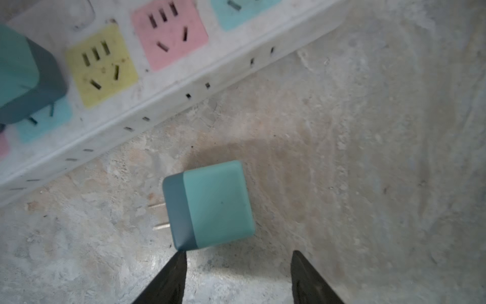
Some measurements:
<question>Tell me the distance from the camera to the long white power strip at (x=238, y=51).
a: 6.5 cm b: 9.2 cm</question>
<answer>b</answer>
<question>What planar nudge makes the fingers point straight at the blue square socket block at (x=205, y=193)?
a: left by 1.8 cm, up by 3.1 cm b: left by 1.8 cm, down by 3.1 cm</question>
<answer>a</answer>
<question>how far forward along the tool axis is the blue square socket block at (x=205, y=193) relative to the finger tips
I need it in cm.</question>
<answer>1.4 cm</answer>
<question>Estimate the vertical offset, in the gripper frame, from the end-effector axis to the long white power strip at (x=238, y=51).
a: up by 9.6 cm b: down by 9.6 cm</question>
<answer>a</answer>
